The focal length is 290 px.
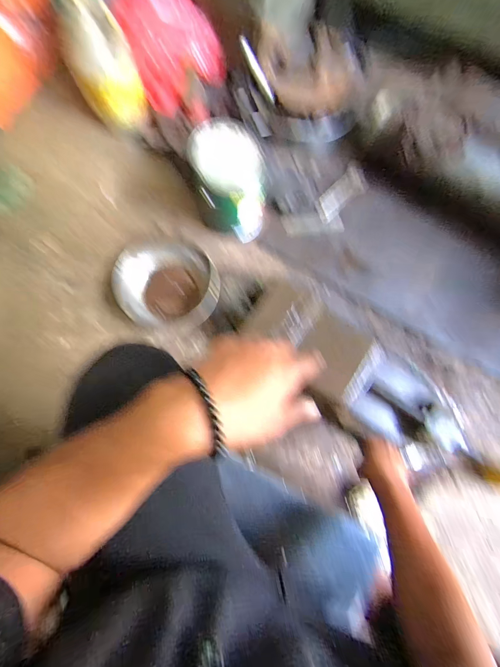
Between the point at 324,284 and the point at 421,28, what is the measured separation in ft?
2.741

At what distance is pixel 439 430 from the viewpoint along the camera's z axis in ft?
2.094

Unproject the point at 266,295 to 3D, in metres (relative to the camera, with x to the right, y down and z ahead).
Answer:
(0.038, -0.088, 0.681)

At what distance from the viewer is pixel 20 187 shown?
2.680 ft

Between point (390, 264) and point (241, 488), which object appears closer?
point (241, 488)

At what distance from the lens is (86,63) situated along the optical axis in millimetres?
720

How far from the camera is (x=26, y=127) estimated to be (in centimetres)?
87.1

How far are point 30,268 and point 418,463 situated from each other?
1146 millimetres

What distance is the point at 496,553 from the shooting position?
0.686 m

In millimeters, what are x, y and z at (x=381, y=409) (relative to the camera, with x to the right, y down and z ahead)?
(295, 170, 654)

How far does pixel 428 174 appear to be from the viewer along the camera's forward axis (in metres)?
0.814

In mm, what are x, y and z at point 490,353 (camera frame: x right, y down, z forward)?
(577, 49, 700)

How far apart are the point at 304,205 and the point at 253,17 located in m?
0.486

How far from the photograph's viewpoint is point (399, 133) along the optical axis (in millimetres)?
831

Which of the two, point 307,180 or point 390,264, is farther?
point 390,264

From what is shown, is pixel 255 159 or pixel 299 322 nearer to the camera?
pixel 299 322

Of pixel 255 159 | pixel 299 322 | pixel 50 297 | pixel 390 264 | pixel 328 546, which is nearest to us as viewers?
pixel 328 546

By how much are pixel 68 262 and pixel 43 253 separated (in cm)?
6.7

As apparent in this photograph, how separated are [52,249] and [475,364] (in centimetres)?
118.9

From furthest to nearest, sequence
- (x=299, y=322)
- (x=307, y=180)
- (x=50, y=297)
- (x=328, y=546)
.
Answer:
(x=307, y=180) → (x=50, y=297) → (x=299, y=322) → (x=328, y=546)

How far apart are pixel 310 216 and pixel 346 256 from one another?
6.30 inches

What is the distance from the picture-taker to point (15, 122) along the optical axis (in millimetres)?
867

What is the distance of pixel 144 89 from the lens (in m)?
0.832
